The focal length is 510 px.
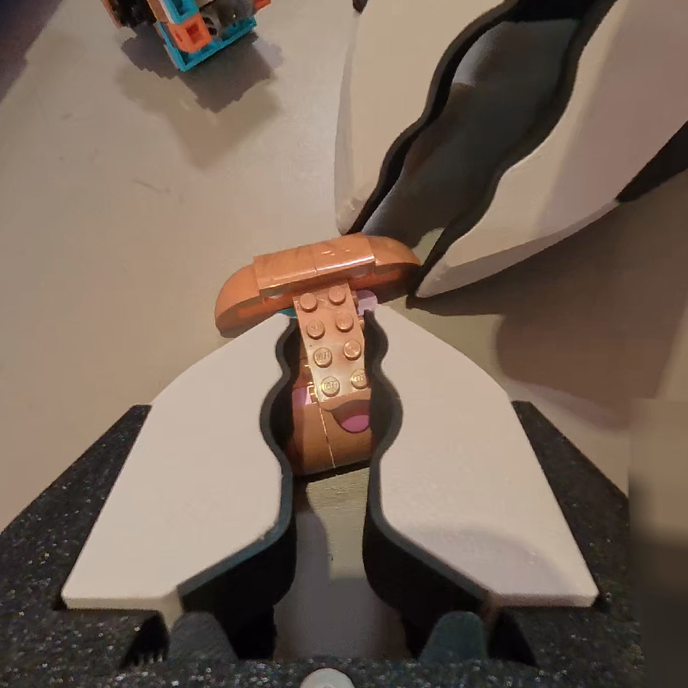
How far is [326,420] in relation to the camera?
0.417 feet

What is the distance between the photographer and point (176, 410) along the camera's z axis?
0.093m

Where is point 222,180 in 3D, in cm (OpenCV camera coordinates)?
(-4.0, -5.4, 16.9)

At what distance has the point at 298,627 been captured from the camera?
5.20 inches

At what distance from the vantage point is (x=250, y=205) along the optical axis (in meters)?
0.166

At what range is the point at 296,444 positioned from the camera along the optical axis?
0.128m

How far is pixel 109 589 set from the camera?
0.205ft

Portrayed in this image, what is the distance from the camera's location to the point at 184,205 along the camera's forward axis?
0.166 m

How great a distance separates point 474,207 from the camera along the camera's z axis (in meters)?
0.136

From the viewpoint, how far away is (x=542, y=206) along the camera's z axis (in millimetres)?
121
